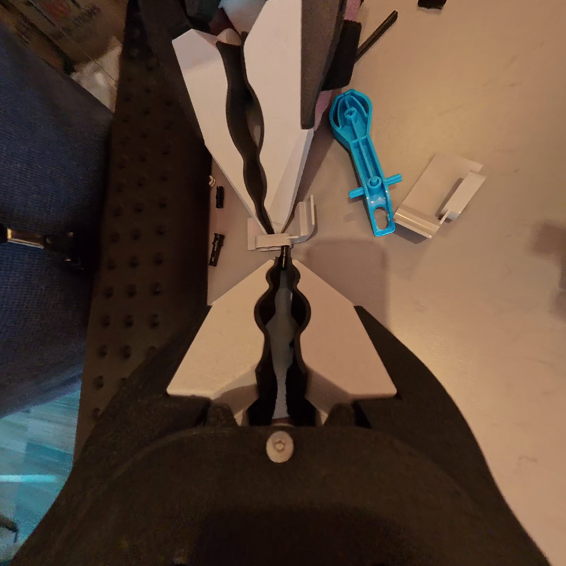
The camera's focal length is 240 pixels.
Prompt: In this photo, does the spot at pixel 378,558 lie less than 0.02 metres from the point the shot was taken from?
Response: nope

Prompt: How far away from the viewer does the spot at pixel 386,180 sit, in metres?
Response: 0.129

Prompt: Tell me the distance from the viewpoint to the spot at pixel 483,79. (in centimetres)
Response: 13.4

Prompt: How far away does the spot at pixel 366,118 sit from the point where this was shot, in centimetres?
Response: 14.4

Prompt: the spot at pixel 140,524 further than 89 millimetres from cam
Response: nope

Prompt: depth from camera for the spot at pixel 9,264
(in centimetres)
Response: 14.2

